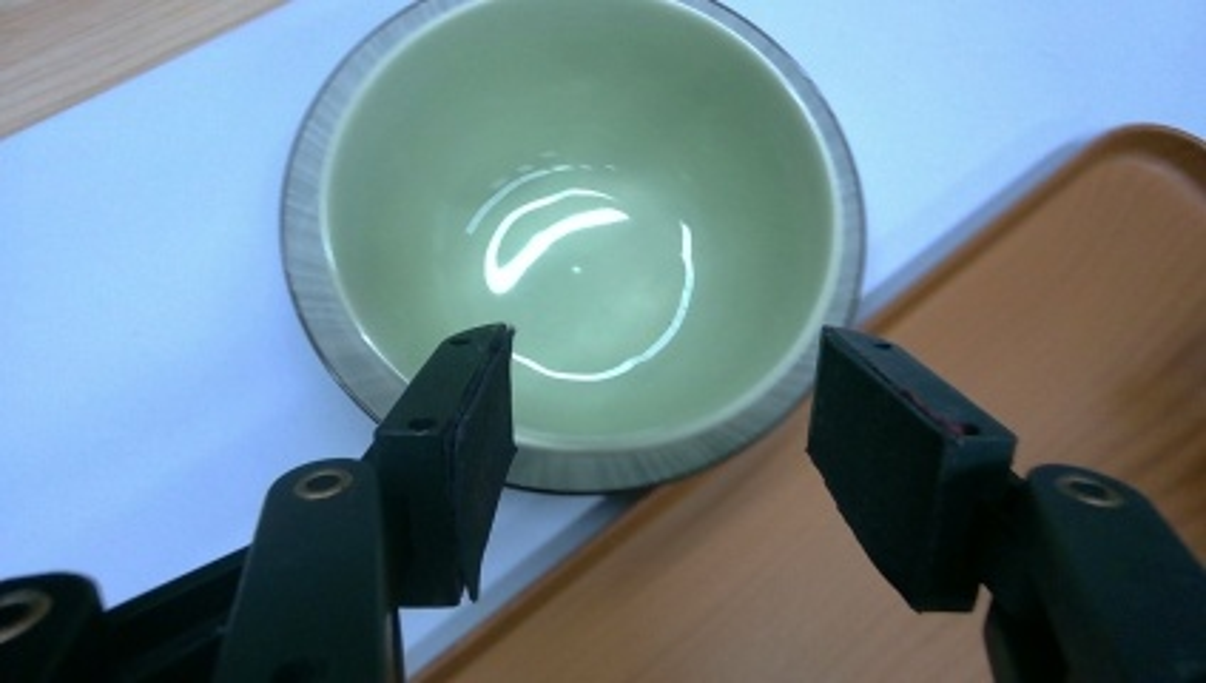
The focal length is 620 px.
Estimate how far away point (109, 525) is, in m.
0.183
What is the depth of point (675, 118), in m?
0.213
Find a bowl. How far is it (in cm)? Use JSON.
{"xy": [581, 240], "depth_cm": 21.5}
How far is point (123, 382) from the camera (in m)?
0.195
